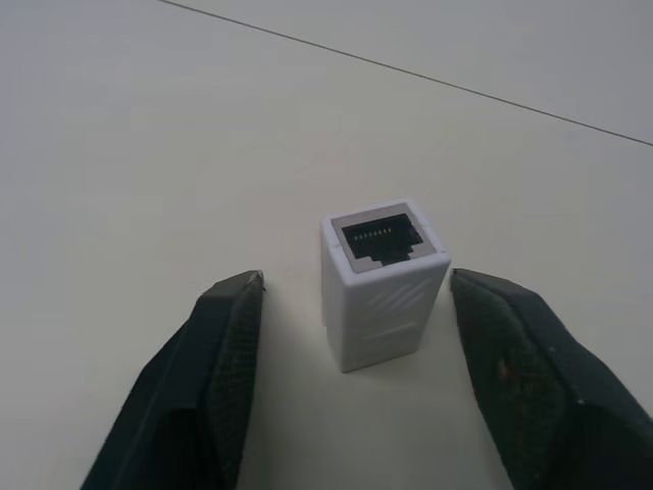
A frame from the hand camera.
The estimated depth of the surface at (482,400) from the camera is 8.2 cm.
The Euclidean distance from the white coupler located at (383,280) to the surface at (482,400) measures 3.3 cm.
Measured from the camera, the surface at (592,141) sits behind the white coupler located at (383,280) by 6.9 cm.
